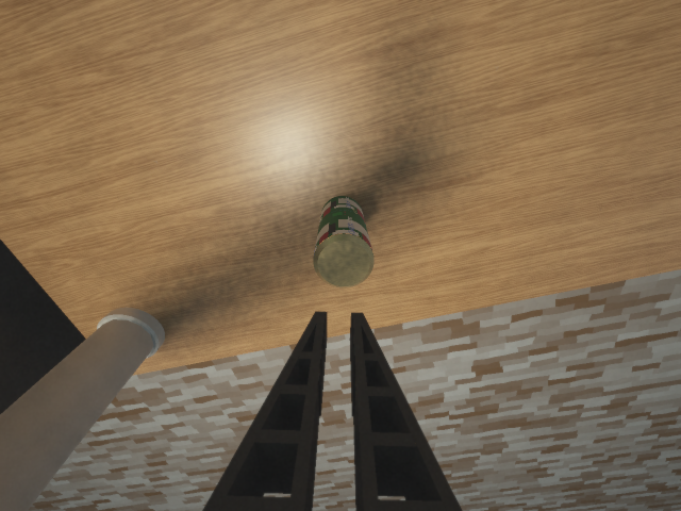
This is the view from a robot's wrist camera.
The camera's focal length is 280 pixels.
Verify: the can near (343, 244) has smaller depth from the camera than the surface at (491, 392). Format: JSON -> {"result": true}
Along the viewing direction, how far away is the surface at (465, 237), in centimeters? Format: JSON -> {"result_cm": 37.2}
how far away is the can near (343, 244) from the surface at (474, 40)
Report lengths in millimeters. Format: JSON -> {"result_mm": 249}
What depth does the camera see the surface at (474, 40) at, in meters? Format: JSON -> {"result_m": 0.277}
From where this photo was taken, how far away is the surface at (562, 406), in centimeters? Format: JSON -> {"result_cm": 161.4}
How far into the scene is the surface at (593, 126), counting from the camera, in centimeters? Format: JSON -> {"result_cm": 31.3}
